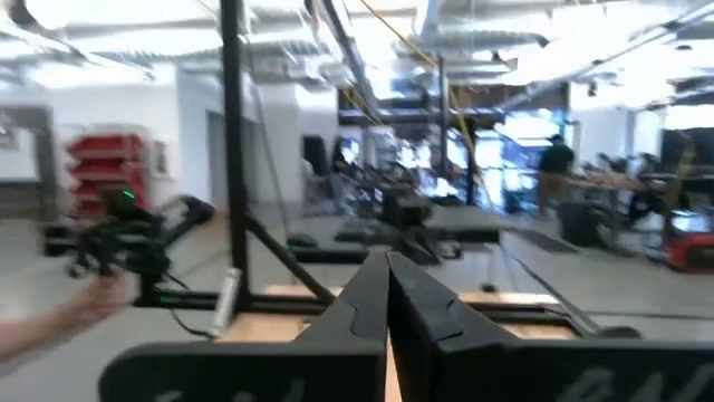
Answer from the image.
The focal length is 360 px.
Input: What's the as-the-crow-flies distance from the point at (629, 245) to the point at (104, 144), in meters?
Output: The 3D distance between the point at (629, 245) and the point at (104, 144) comes to 5.82 meters.
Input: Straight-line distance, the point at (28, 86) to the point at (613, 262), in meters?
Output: The distance separating the point at (28, 86) and the point at (613, 262) is roughly 6.86 meters.
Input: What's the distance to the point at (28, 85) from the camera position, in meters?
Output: The distance from the camera to the point at (28, 85) is 4.27 meters.
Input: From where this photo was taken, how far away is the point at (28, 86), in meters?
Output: The image puts the point at (28, 86) at a depth of 4.27 meters.
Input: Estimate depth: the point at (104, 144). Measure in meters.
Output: The distance between the lens and the point at (104, 144) is 3.99 meters.
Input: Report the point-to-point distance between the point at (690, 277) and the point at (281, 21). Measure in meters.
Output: The estimated distance from the point at (281, 21) to the point at (690, 277) is 4.75 meters.
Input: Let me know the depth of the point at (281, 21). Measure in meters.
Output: The point at (281, 21) is at a depth of 3.96 meters.
